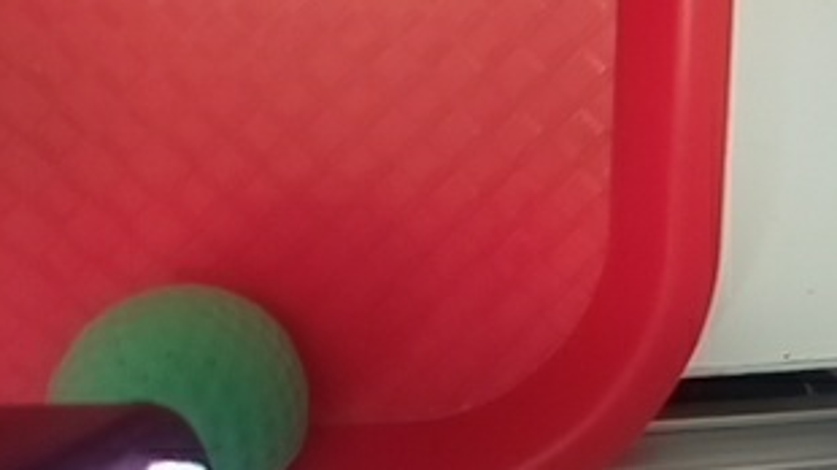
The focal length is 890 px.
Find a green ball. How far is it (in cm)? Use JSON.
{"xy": [193, 352], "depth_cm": 13.4}
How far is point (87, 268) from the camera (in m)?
0.159
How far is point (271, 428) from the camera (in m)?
0.139
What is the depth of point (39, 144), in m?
0.154
